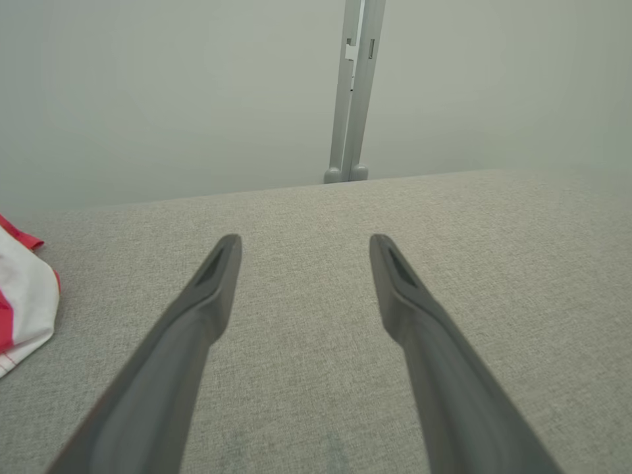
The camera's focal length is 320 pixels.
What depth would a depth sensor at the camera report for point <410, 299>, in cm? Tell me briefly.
Roughly 7.9 cm from the viewpoint.

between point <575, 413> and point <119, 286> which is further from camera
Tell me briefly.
Point <119, 286>, I'd say.

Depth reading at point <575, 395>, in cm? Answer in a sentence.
It's roughly 19.4 cm from the lens.

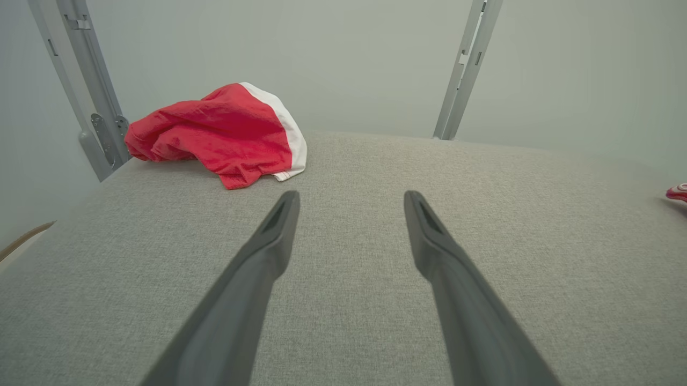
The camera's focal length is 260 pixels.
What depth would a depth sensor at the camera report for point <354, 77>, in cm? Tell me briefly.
Roughly 73.9 cm from the viewpoint.

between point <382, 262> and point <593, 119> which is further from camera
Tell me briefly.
Point <593, 119>, I'd say.

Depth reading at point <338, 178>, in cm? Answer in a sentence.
It's roughly 35.2 cm from the lens.

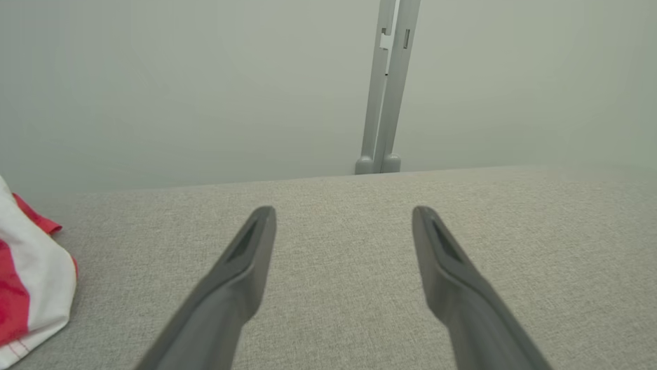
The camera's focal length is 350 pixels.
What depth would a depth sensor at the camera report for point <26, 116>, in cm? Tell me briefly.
Roughly 55.4 cm from the viewpoint.

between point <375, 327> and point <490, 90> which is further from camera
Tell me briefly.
Point <490, 90>, I'd say.

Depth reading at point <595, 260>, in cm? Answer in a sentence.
It's roughly 29.7 cm from the lens.

